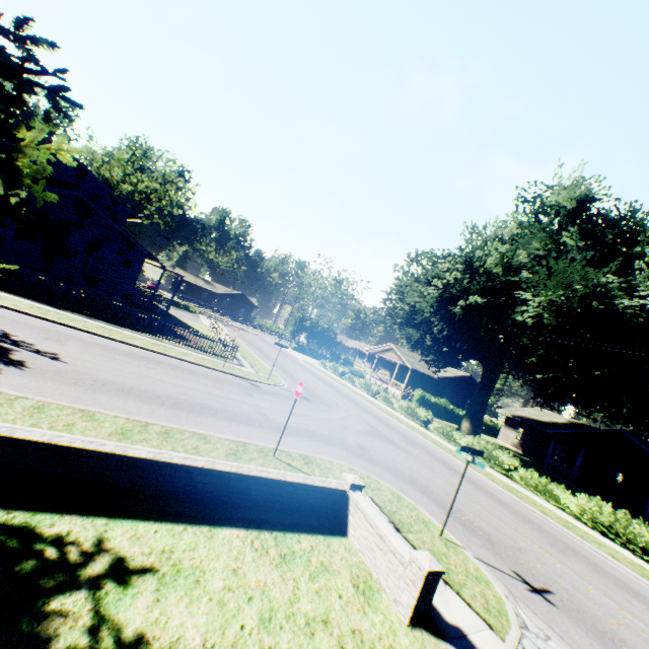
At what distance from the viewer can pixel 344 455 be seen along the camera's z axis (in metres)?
12.2

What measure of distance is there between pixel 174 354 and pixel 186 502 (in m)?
12.6

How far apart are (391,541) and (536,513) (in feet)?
43.0

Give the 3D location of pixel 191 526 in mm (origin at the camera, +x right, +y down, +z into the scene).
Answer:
(-2278, 3456, 5543)

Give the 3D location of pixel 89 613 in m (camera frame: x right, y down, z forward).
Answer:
(-2.63, 3.23, 3.63)

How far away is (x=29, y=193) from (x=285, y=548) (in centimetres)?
2467

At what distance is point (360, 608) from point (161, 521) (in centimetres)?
354

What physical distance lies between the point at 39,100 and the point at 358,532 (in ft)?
349

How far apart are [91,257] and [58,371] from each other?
52.8 ft

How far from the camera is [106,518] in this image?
501 cm

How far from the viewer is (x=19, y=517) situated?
14.6ft

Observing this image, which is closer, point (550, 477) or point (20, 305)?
point (20, 305)

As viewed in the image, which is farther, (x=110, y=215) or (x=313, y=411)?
(x=110, y=215)

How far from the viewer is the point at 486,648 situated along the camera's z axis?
5324mm

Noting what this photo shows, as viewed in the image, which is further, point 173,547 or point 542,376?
point 542,376

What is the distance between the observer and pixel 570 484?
89.1 feet

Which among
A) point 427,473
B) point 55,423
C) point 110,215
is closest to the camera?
point 55,423

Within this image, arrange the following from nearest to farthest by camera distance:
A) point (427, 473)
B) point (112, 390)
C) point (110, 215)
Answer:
point (112, 390) → point (427, 473) → point (110, 215)

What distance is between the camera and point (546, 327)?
77.2 feet

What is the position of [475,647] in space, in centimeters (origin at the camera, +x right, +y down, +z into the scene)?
(244, 523, 526)

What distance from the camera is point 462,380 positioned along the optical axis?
4597 cm

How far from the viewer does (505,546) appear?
992 cm

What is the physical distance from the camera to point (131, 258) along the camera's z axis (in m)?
23.8
